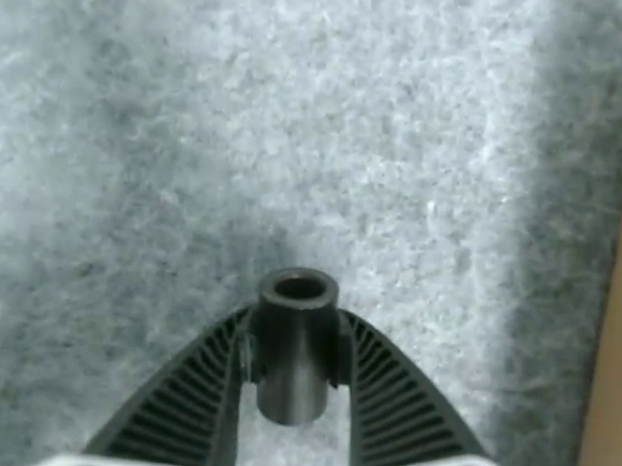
Quick one: depth of the dark sleeve at (294, 349)? Round it.
11 centimeters
Quick one: depth of point (332, 459)? Round it.
14 centimeters
Quick one: depth of point (368, 124)? Round it.
15 centimeters
Quick one: depth of point (171, 147)? Round it.
15 centimeters
Quick one: depth of point (100, 315)? Round it.
15 centimeters
